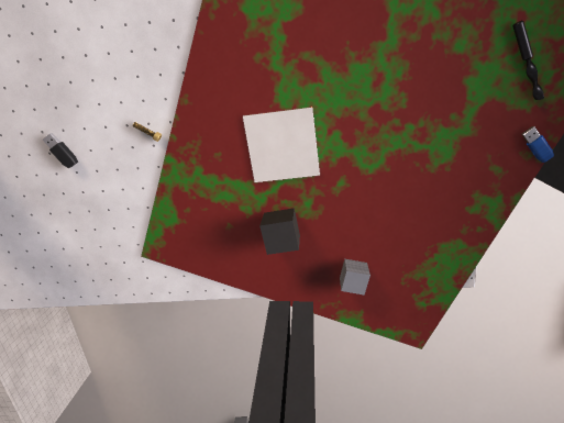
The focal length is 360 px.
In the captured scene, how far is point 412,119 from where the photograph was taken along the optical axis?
0.354 meters

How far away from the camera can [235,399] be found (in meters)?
1.693

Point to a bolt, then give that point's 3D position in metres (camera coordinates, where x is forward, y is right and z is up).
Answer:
(148, 132), at (0.378, -0.135, 0.081)

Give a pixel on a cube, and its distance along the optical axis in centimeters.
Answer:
[280, 231], 37.6 centimeters

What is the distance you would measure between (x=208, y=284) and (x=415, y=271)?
0.821 ft

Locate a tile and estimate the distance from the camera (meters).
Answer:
[282, 144], 0.373 meters

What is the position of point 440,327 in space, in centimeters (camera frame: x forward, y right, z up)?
(145.3, 64.8, -47.7)

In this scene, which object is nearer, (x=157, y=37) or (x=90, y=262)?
(x=157, y=37)

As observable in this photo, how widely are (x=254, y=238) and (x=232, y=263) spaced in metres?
0.043

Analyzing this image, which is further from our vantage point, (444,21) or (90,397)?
(90,397)

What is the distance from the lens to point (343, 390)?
1624 mm

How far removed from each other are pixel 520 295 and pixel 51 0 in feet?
5.306

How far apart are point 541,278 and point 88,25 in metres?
1.586

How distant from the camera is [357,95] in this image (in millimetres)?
350

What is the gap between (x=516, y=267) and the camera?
4.335 feet

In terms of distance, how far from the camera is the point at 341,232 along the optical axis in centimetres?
40.9

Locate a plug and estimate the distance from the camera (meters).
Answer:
(538,144), 0.344 meters

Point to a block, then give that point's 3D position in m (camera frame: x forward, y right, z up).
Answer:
[354, 277], at (0.399, 0.081, -0.073)

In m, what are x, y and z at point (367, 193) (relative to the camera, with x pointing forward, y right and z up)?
(0.389, 0.094, 0.019)

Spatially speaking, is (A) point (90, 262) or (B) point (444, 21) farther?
(A) point (90, 262)

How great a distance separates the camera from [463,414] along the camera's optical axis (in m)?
1.628

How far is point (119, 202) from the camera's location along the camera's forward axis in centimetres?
42.0
